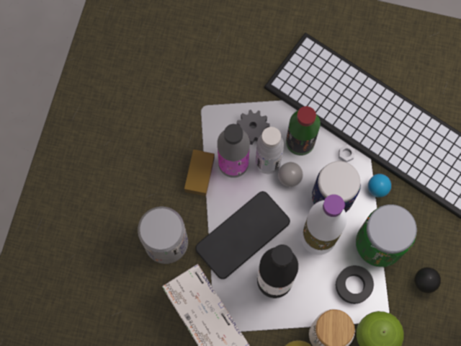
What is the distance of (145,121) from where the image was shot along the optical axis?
4.909 feet

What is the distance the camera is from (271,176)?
1464mm

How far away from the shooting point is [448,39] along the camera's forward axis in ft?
5.05

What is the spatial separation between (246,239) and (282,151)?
0.548 ft

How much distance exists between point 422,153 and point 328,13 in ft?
1.04

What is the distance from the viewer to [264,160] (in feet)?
4.57

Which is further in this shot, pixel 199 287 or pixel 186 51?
pixel 186 51

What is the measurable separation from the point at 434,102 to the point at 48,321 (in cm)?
77.1

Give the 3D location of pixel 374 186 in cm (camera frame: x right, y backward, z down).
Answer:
(24.3, -142.2, 2.3)

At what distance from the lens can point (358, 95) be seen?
4.888 ft

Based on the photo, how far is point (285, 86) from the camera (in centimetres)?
149.6

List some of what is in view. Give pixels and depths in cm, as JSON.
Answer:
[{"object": "keyboard", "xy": [373, 120], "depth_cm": 147.7}, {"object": "jar", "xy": [337, 183], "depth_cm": 135.5}]

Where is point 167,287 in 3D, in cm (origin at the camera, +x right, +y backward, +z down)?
(-10.1, -134.7, 18.4)

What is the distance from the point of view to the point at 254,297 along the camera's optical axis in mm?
1406

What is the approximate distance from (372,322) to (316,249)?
14.9 centimetres

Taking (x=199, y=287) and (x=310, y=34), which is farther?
(x=310, y=34)

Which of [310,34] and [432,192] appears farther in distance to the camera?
[310,34]

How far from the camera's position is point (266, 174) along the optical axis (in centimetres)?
146.5
